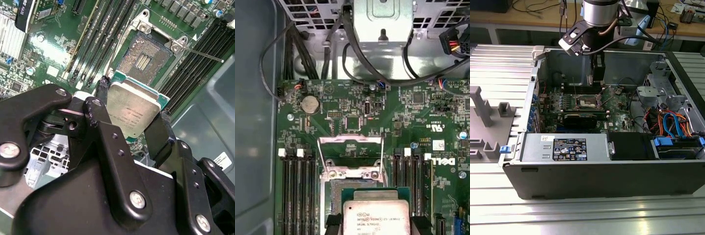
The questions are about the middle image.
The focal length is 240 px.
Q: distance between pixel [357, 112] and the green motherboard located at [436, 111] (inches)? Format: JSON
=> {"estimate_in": 3.5}
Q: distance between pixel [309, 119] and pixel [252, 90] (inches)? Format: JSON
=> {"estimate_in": 2.8}
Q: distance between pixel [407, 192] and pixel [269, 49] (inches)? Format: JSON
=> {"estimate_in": 8.1}
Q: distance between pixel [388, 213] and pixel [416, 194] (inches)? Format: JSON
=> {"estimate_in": 4.8}
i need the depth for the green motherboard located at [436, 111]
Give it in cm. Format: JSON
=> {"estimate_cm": 26.6}
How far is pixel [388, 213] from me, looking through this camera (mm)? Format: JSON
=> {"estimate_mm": 148}
